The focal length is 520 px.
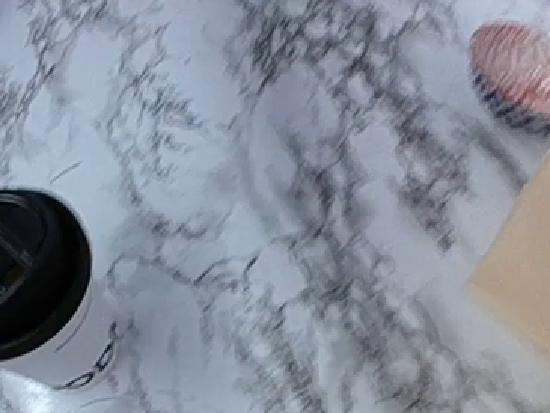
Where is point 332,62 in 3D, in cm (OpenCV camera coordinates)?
(5.4, -13.2, 46.6)

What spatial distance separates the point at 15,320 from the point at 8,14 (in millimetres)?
472

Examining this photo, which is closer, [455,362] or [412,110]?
[455,362]

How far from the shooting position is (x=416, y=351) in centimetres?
31.7

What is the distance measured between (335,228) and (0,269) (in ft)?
0.76

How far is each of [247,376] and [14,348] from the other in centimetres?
15.1

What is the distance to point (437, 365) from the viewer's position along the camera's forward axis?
0.31 meters

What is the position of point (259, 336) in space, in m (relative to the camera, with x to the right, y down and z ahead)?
(-0.009, 0.082, 0.320)

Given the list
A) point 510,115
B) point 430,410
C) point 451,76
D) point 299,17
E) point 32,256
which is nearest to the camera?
point 32,256

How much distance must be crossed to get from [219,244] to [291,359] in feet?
0.31

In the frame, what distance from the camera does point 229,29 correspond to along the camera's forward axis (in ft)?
1.61

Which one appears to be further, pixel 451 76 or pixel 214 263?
pixel 451 76

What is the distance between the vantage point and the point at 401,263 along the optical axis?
0.35 metres

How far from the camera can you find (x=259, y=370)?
308 millimetres

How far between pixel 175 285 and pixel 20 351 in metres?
0.15

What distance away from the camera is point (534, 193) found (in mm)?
240

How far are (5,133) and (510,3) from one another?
0.56 meters

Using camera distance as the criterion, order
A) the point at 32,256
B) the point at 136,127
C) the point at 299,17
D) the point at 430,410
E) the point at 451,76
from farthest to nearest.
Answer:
the point at 299,17
the point at 451,76
the point at 136,127
the point at 430,410
the point at 32,256

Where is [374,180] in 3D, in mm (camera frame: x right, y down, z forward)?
(76, -20, 392)

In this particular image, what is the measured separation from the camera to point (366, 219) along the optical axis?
37.1 cm

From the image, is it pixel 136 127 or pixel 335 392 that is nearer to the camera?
pixel 335 392

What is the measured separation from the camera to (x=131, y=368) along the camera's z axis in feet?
1.00

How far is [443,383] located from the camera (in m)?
0.31
